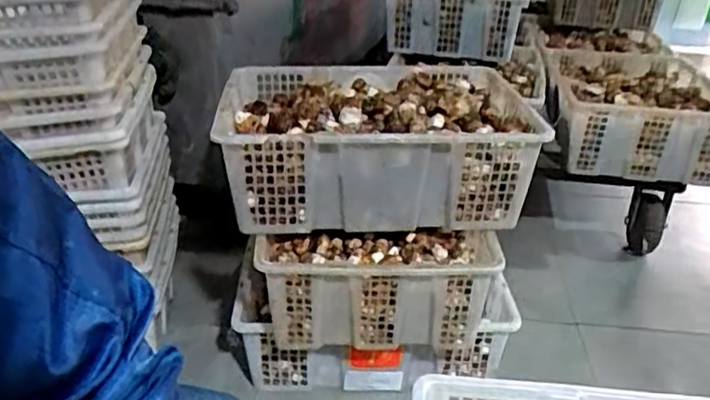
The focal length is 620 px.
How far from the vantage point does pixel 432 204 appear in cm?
97.7

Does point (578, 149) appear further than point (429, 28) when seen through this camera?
No

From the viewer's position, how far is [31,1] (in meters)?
0.85

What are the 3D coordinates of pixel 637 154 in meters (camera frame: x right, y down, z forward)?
(0.554, -0.089, 1.223)

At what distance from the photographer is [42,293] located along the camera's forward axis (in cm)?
28.4

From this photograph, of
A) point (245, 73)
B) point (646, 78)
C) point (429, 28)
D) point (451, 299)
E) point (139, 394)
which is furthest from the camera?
point (429, 28)

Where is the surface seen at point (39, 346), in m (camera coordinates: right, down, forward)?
(-0.145, 0.067, 0.287)

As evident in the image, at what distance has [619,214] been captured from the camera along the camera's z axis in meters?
1.58

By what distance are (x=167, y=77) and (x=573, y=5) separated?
101.3 cm

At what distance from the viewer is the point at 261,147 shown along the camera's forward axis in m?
0.92

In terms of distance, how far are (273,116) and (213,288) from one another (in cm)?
65.2

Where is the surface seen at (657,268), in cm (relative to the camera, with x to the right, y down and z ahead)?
(67.2, 15.3, 138.7)

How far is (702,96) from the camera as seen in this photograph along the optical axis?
1257mm

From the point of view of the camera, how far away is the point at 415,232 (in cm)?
100.5

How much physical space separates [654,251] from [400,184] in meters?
0.81

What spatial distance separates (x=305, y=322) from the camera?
95.4cm

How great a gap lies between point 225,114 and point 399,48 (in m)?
1.03

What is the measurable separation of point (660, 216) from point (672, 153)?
25.6 cm

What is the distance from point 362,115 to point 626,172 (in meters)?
0.59

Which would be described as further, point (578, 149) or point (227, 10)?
point (227, 10)

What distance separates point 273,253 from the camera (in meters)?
1.01

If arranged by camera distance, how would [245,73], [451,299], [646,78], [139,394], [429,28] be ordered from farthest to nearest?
[429,28], [646,78], [245,73], [451,299], [139,394]

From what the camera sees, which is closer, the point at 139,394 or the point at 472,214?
the point at 139,394
